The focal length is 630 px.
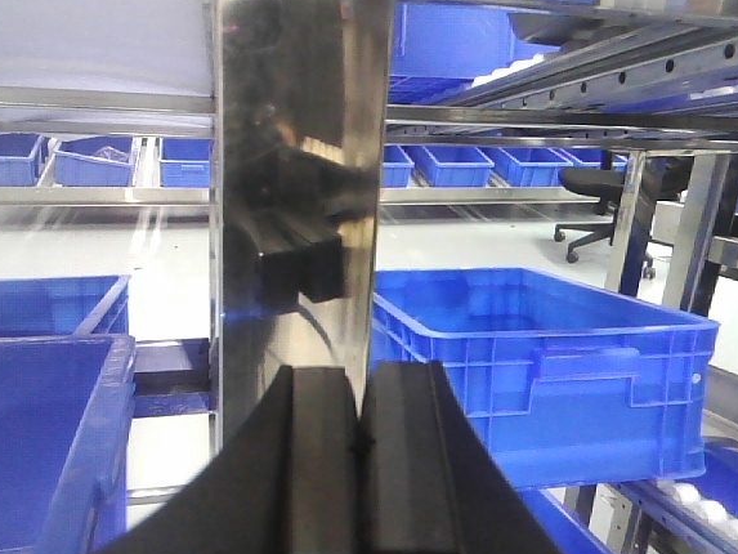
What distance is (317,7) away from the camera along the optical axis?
151 mm

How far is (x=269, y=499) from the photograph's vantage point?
8.0 cm

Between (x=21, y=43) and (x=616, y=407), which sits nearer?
(x=21, y=43)

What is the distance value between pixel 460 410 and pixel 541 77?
0.47m

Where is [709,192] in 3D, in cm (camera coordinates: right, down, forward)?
(51.2, -12.8, 96.8)

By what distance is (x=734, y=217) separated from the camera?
38.65 inches

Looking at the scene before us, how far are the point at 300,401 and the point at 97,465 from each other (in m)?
0.25

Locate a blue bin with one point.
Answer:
(542, 351)

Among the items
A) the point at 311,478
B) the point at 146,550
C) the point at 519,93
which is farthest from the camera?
the point at 519,93

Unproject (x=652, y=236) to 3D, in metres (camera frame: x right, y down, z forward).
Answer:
(0.476, -0.069, 1.079)

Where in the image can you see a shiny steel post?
[298,156]

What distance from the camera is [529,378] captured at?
2.015 feet

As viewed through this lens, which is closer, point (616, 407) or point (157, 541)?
point (157, 541)

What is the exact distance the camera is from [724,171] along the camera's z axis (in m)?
0.95

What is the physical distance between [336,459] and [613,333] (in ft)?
1.89

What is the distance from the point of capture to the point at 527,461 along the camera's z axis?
0.63 meters

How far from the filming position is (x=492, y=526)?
0.246 ft

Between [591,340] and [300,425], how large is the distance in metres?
0.56

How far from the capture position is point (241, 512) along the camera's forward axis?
0.08 m
